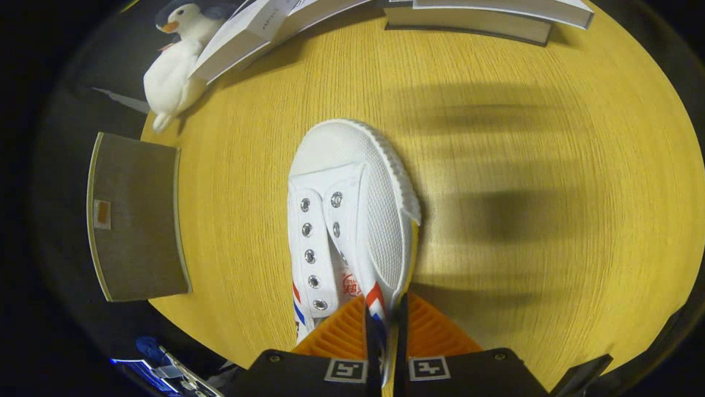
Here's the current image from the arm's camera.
How far does the round wooden table at (534, 280) lie from the point of view of this shot?
[A] 171 millimetres [B] 108 millimetres
B

Which object lies further away from the lens, the point at (433, 369) or the point at (488, 210)?
[A] the point at (433, 369) [B] the point at (488, 210)
B

How far apart, point to point, are the point at (353, 342) and the round wooden table at (534, 280)?
[A] 114 millimetres [B] 55 millimetres [C] 13 millimetres [D] 27 millimetres
A

Tell me how far into the scene the point at (539, 80) sits, measured from the camera.
[A] 233 millimetres [B] 108 millimetres
B

i need the depth for the point at (439, 221)
[A] 620 millimetres [B] 138 millimetres [C] 1314 millimetres [D] 292 millimetres
B

please estimate depth for the point at (486, 48)
[A] 33 millimetres [B] 64 millimetres [C] 125 millimetres
C

